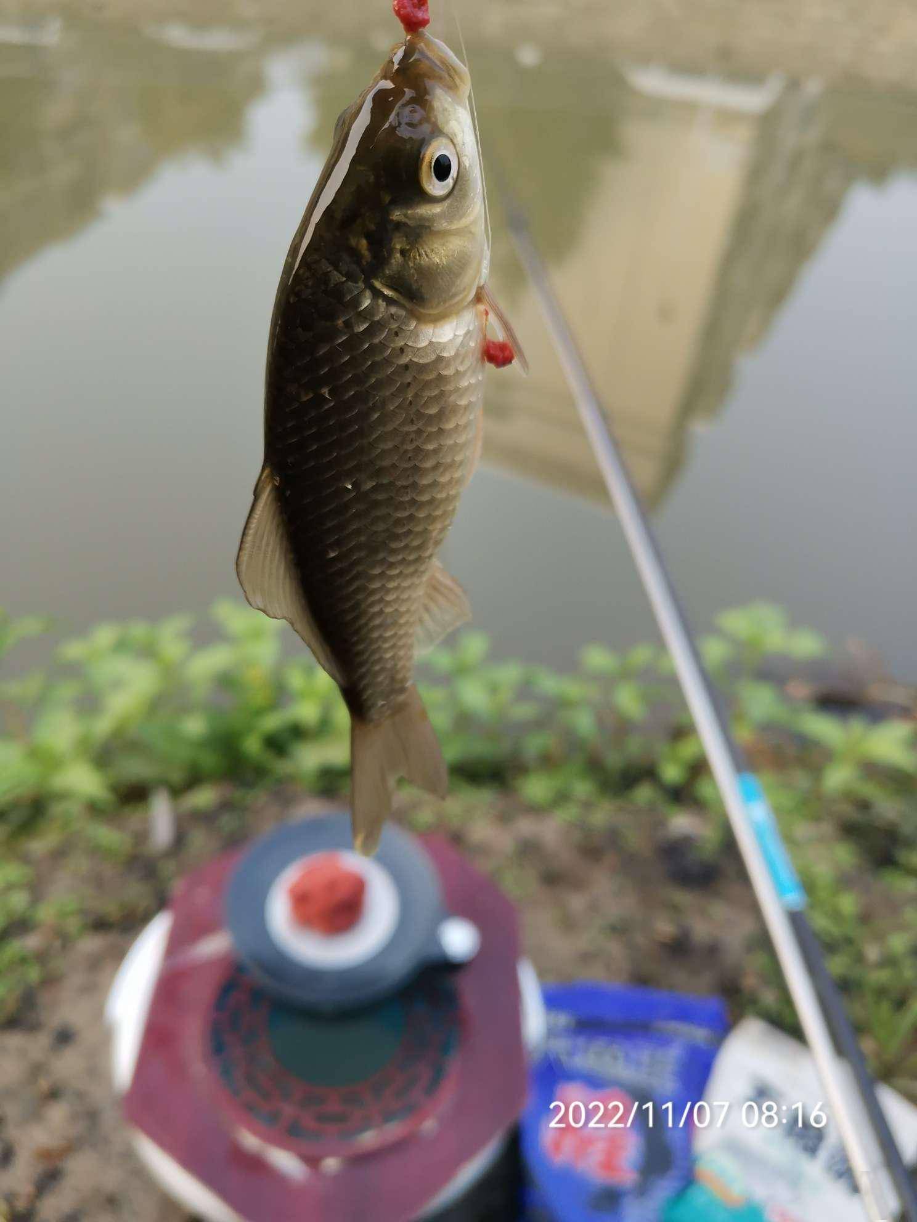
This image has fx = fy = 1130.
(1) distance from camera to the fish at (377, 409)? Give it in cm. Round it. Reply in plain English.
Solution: The fish at (377, 409) sits 16 centimeters from the camera.
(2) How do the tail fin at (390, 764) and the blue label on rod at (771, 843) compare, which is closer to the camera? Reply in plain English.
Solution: Of the tail fin at (390, 764) and the blue label on rod at (771, 843), the camera is closer to the tail fin.
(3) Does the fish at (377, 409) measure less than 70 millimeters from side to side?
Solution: yep
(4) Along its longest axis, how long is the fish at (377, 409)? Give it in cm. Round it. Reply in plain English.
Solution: The estimated length of the fish at (377, 409) is 12 centimeters.
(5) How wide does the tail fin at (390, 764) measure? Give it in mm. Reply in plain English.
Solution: The physical width of the tail fin at (390, 764) comes out to 18 millimeters.
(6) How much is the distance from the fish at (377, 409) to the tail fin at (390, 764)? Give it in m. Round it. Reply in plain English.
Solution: The distance separating the fish at (377, 409) and the tail fin at (390, 764) is roughly 0.07 meters.
